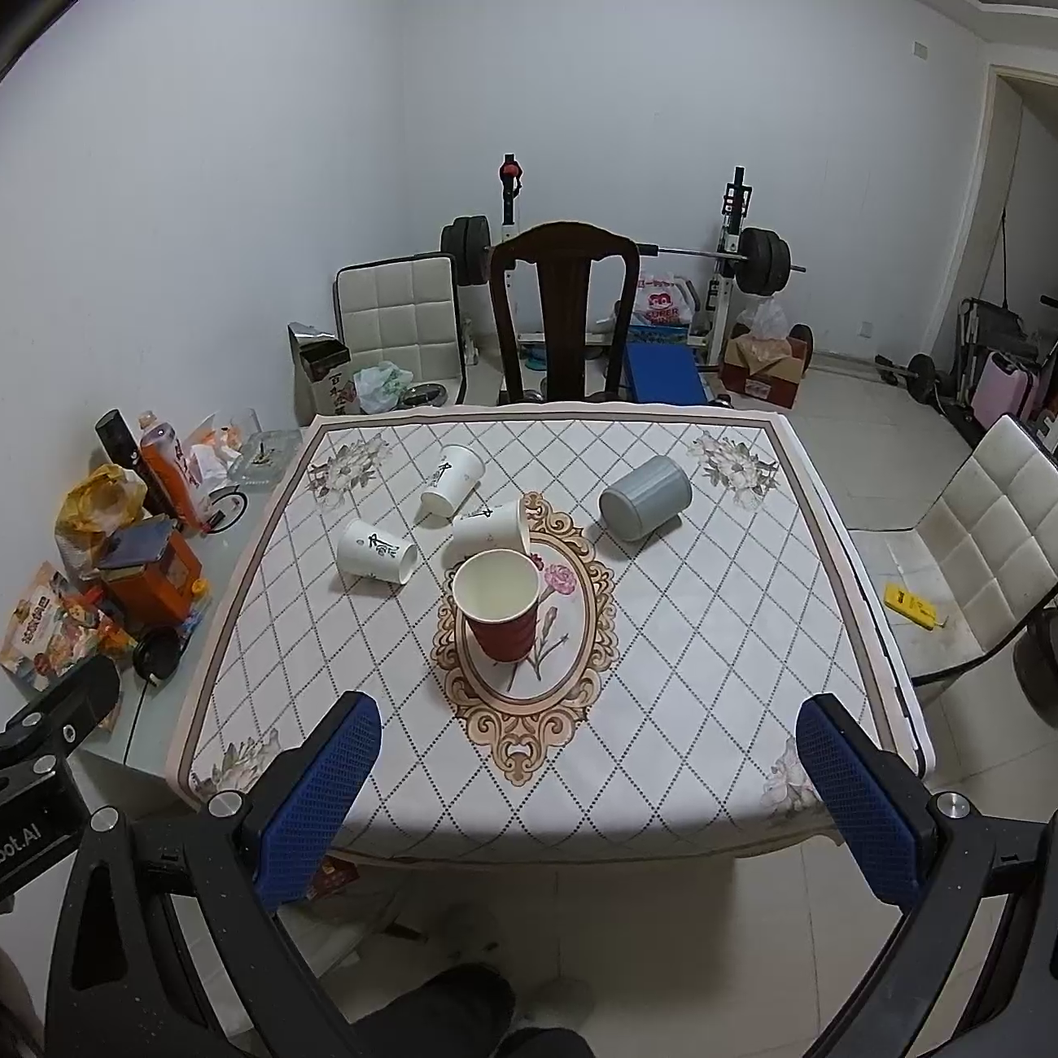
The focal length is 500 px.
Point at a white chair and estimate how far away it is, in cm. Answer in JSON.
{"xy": [1007, 530], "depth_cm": 81.8}
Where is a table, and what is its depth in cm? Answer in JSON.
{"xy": [673, 652], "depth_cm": 55.9}
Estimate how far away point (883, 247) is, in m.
2.03
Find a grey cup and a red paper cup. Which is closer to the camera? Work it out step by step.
Grey cup: at (644, 497), depth ~ 62.1 cm
Red paper cup: at (502, 605), depth ~ 47.5 cm
Compare the depths: 47.5 < 62.1
Closer to the camera: red paper cup
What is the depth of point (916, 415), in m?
2.36
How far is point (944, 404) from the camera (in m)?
2.36
